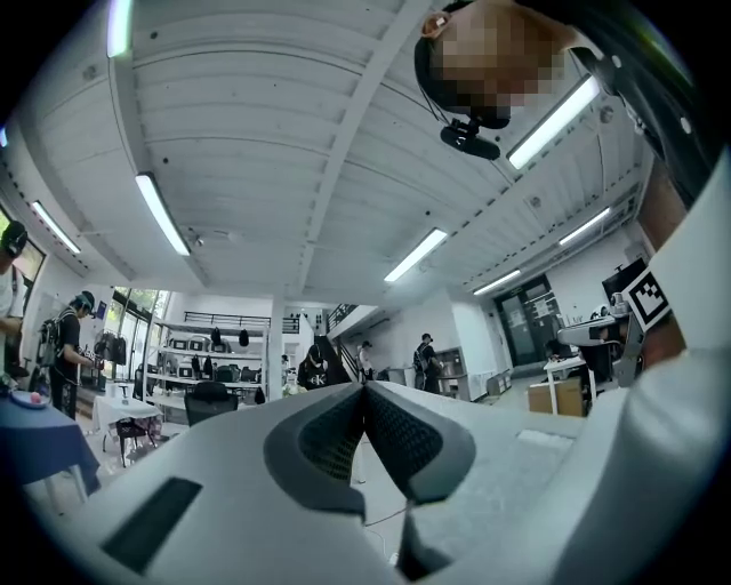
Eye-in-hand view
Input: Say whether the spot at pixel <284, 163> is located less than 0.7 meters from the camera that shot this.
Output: No
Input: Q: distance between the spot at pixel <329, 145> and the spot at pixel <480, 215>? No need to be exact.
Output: My estimate is 2.2 meters.
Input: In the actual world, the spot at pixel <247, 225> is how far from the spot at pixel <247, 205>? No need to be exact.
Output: It's about 0.3 meters.
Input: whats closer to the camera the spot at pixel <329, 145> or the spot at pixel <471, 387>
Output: Closer: the spot at pixel <329, 145>
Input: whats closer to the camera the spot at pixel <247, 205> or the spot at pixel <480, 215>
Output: That's the spot at pixel <247, 205>.
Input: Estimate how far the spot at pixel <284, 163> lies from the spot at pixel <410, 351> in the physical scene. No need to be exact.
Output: Roughly 5.1 meters in a straight line.
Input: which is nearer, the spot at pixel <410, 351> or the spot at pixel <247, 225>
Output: The spot at pixel <247, 225> is closest.
